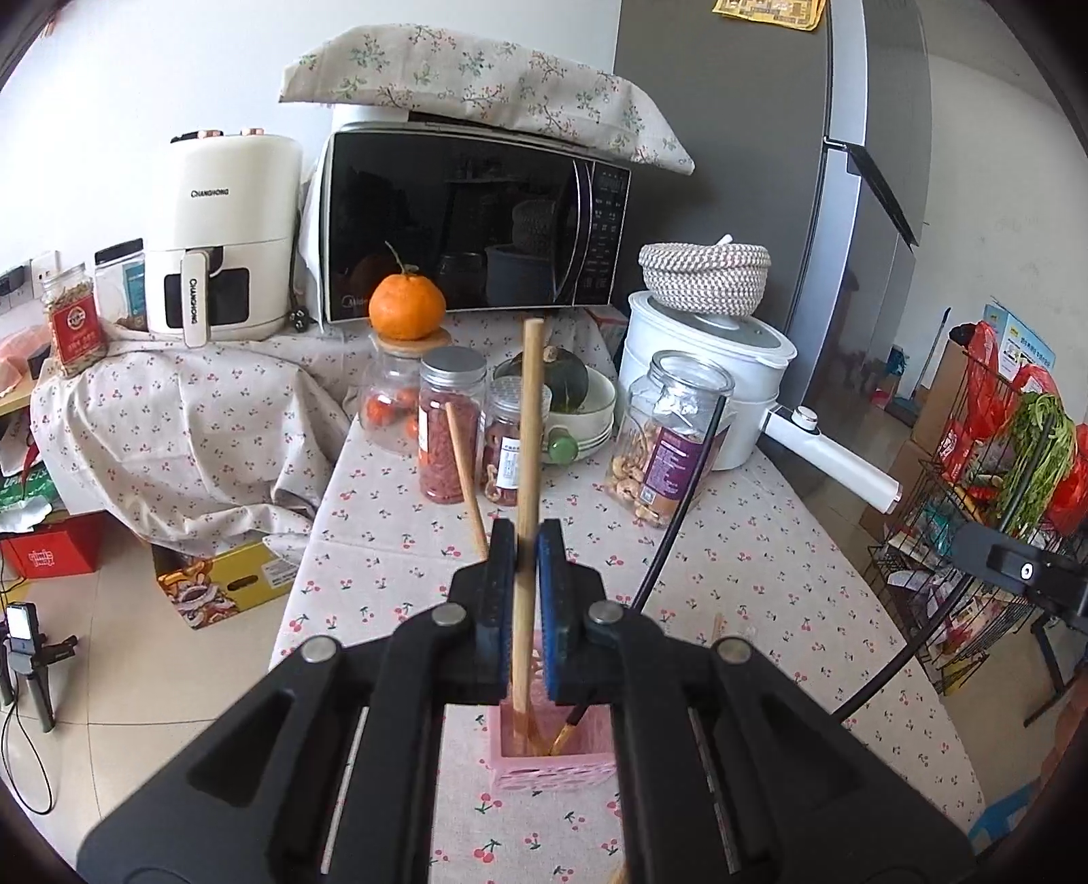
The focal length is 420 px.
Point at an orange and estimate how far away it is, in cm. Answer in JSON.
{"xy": [406, 304], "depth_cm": 40.0}
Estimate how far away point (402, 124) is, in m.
0.379
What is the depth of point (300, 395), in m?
0.484
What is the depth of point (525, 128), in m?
0.445
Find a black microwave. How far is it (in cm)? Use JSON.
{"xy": [468, 225], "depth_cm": 50.2}
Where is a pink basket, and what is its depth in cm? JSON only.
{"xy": [557, 762], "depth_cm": 13.6}
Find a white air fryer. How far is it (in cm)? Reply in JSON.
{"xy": [227, 232], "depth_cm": 38.1}
